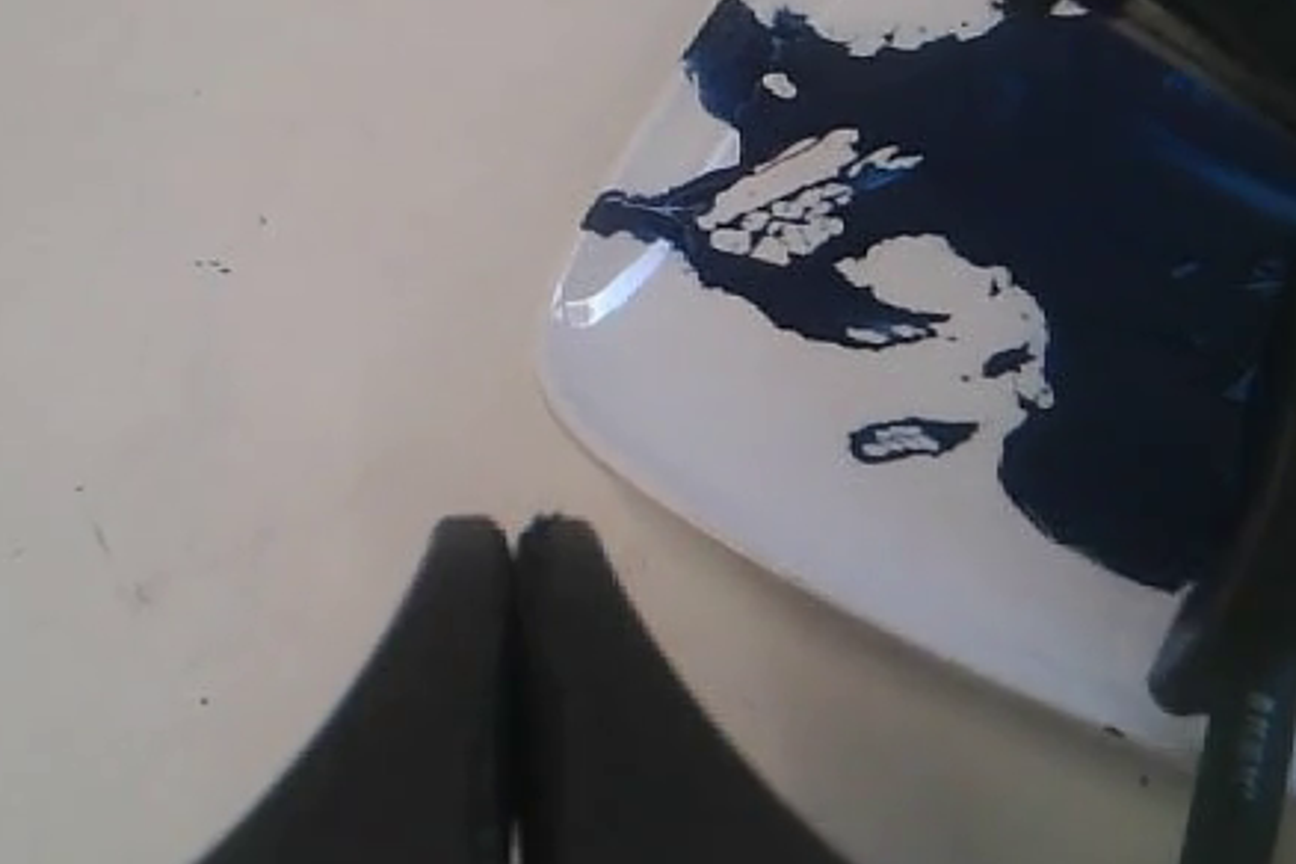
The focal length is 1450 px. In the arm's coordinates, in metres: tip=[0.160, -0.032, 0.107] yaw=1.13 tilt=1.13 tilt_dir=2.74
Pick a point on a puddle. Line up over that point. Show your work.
Puddle: at (1122, 273)
Going straight down, the gripper lands: below the image
Gap right in the image ≈ 0.115 m
Gap up in the image ≈ 0.137 m
Image right, in the arm's axes = (cos(yaw), sin(yaw)) = (cos(1.13), sin(1.13)) = (0.427, 0.904)
Image up, in the arm's axes = (-sin(yaw), cos(yaw)) = (-0.904, 0.427)
Move = gap right · image right + gap up · image up = 0.115 · (0.427, 0.904) + 0.137 · (-0.904, 0.427) = (-0.075, 0.162) m
Goal = tip + move = (0.160, -0.032) + (-0.075, 0.162) = (0.085, 0.130) m
Length of the move = √((-0.075)² + 0.162²) = 0.179 m
Lined up before the move (within 0.02 m)? 0.179 ≥ 0.02, so no
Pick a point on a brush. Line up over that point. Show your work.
Brush: at (1223, 832)
Going straight down, the gripper lands: below the image
Gap right in the image ≈ 0.097 m
Gap up in the image ≈ 0.028 m
Image right, in the arm's axes = (cos(yaw), sin(yaw)) = (cos(1.13), sin(1.13)) = (0.427, 0.904)
Image up, in the arm's axes = (-sin(yaw), cos(yaw)) = (-0.904, 0.427)
Move = gap right · image right + gap up · image up = 0.097 · (0.427, 0.904) + 0.028 · (-0.904, 0.427) = (0.016, 0.100) m
Goal = tip + move = (0.160, -0.032) + (0.016, 0.100) = (0.176, 0.068) m
Length of the move = √(0.016² + 0.100²) = 0.101 m
Lined up before the move (within 0.02 m)? 0.101 ≥ 0.02, so no
